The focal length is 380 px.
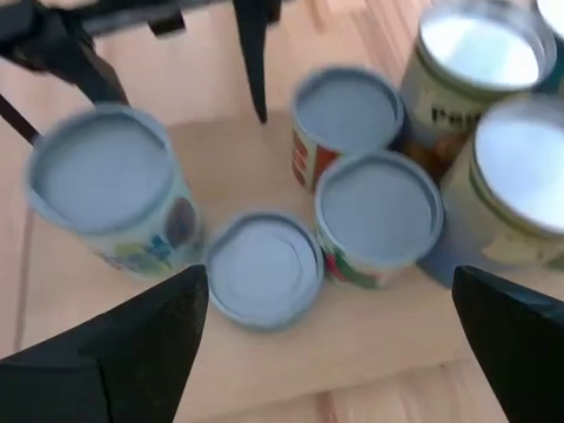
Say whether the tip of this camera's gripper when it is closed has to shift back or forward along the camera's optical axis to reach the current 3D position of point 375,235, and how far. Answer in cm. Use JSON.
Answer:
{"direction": "forward", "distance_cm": 8.2}

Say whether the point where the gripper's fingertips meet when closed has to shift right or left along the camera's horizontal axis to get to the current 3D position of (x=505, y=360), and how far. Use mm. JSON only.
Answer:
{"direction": "right", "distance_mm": 34}

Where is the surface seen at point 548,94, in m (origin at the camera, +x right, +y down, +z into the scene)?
(0.149, -0.065, 0.204)

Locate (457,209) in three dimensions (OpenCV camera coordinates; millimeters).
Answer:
(83, -1, 174)

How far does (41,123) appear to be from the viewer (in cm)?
34.3

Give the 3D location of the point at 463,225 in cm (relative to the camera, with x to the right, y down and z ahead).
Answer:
(8.5, 0.6, 17.3)

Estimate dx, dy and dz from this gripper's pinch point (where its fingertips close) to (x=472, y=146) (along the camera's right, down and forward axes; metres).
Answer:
(0.066, -0.047, 0.050)

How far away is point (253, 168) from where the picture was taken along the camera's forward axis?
0.268 m

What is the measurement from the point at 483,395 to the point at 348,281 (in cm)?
12.8

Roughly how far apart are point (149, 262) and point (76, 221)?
50 millimetres

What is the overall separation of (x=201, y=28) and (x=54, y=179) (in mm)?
281

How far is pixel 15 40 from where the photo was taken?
205 mm

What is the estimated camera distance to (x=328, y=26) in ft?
1.286

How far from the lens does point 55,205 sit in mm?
168

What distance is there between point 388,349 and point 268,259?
87 millimetres

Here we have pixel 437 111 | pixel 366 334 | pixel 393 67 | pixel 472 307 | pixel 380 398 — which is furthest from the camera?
pixel 393 67

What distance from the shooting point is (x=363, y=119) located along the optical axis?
0.223 meters

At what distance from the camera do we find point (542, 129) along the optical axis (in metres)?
0.165

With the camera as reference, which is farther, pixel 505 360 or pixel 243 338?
pixel 243 338

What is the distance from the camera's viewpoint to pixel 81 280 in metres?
0.234

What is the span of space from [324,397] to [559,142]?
19.7cm

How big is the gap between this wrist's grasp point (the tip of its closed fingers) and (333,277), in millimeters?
116

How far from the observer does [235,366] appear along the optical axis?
212 millimetres

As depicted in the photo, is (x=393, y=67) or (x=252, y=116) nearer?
(x=252, y=116)

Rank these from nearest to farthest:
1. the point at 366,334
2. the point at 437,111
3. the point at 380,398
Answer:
the point at 437,111, the point at 366,334, the point at 380,398

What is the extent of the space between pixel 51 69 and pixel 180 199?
0.362ft

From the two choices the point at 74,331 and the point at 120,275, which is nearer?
the point at 74,331
